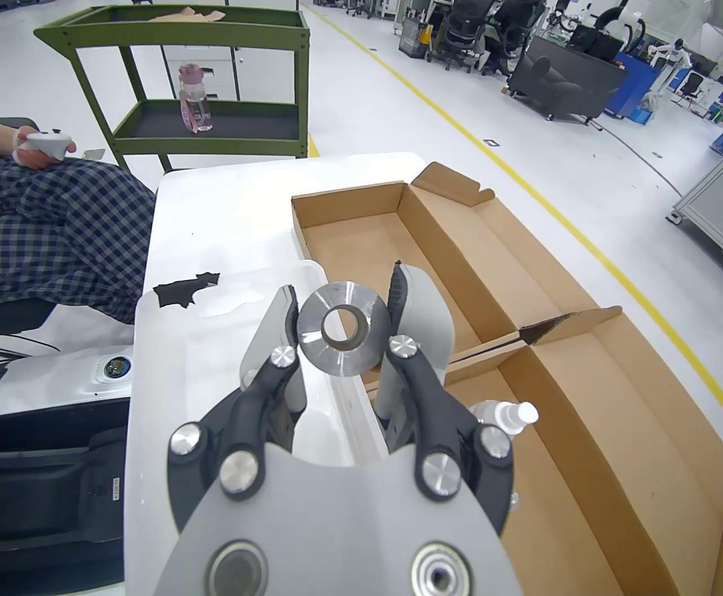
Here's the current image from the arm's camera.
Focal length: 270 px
the spot at pixel (x=461, y=37) camera distance:
322.1 cm
which farther the spot at pixel (x=595, y=411) or the spot at pixel (x=230, y=128):
the spot at pixel (x=230, y=128)
the spot at pixel (x=176, y=301) z-depth:
29.3 cm
sensor-to-spot at pixel (x=203, y=148) distance:
90.8 cm
distance from camera to the spot at pixel (x=152, y=119):
100.4 cm
the spot at pixel (x=242, y=316) distance from viewpoint:
35.6 cm
